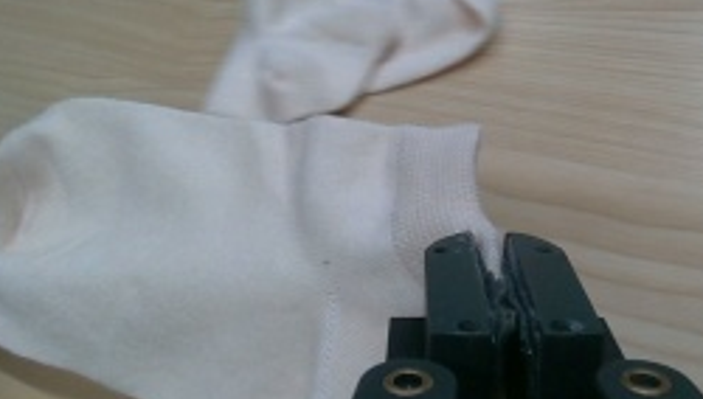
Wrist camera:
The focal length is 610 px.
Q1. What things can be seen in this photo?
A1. Two pale socks, a black gripper and a wood-grain surface.

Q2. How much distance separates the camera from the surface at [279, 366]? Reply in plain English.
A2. The surface at [279, 366] sits 12.9 centimeters from the camera.

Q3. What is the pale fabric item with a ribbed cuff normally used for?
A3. It is worn on a foot to keep it warm and comfortable inside a shoe.

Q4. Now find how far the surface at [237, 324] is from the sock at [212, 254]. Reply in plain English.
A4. The distance from the sock at [212, 254] to the surface at [237, 324] is 2.2 centimeters.

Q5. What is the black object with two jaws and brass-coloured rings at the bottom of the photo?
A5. It is a robot gripper.

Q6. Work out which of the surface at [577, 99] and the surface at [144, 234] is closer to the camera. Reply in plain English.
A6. Of the surface at [577, 99] and the surface at [144, 234], nearest the camera position is the surface at [144, 234].

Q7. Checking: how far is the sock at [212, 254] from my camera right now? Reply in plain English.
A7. In this image, the depth of the sock at [212, 254] is roughly 15.1 centimeters.

